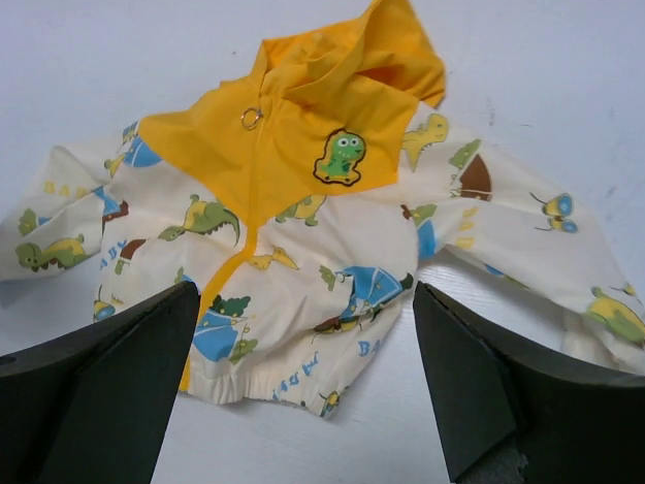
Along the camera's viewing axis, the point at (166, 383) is 0.12 m out.
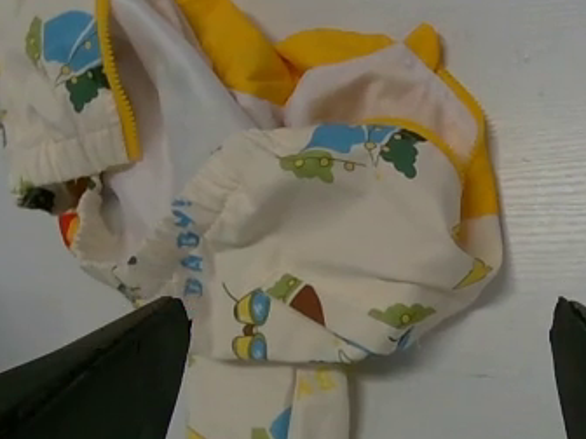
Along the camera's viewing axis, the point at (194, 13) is 0.45 m out.
